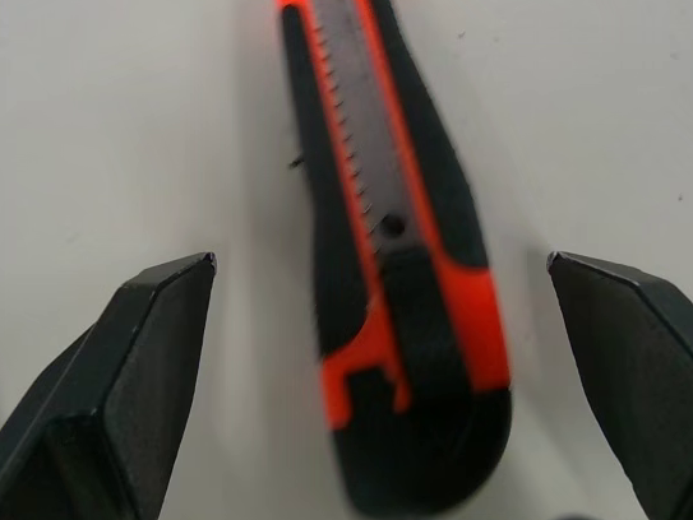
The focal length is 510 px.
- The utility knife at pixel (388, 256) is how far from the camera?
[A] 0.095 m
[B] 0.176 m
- [A] 0.095 m
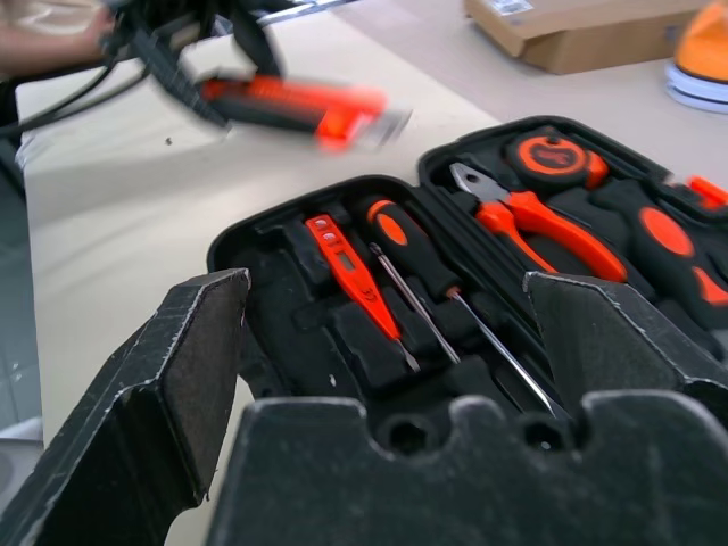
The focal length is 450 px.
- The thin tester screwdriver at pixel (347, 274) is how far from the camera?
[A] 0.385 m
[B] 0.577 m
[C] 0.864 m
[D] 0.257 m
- [D] 0.257 m
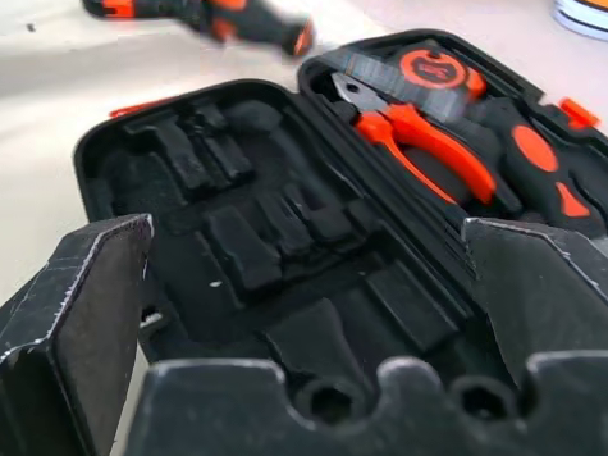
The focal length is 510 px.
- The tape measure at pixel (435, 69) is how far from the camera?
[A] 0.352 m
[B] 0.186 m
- [A] 0.352 m
